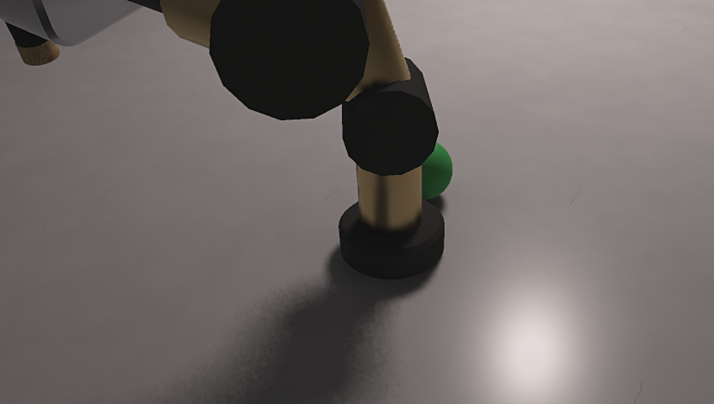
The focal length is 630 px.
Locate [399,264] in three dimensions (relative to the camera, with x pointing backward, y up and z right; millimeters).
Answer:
(-572, -57, 39)

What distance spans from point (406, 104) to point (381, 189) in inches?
3.55

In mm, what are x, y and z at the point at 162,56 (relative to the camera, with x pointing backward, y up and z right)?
(-1131, 261, -349)

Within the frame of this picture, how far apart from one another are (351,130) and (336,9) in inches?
8.36

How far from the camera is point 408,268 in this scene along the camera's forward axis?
0.577 meters

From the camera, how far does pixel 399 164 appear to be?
1.720 ft

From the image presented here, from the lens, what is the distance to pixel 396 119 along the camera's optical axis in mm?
501

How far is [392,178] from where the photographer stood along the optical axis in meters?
0.547

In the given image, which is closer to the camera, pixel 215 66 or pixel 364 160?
pixel 215 66

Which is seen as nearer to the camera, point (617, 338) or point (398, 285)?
point (617, 338)

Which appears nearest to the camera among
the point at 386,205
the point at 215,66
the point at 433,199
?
the point at 215,66

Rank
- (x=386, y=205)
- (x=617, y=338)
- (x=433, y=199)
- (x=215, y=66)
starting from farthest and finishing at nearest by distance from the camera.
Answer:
(x=433, y=199), (x=386, y=205), (x=617, y=338), (x=215, y=66)

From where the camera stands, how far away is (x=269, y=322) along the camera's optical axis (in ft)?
1.801

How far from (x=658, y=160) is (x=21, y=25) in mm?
661

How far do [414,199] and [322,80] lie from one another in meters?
0.270

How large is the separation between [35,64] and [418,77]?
320mm

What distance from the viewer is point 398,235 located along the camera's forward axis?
1.906 feet

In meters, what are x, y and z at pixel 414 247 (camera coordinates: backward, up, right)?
(-0.570, -0.041, 0.052)

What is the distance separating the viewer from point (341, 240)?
1.970 ft

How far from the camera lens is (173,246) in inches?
25.64

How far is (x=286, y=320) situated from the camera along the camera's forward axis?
21.66 inches

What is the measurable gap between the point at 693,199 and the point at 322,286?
1.328 feet
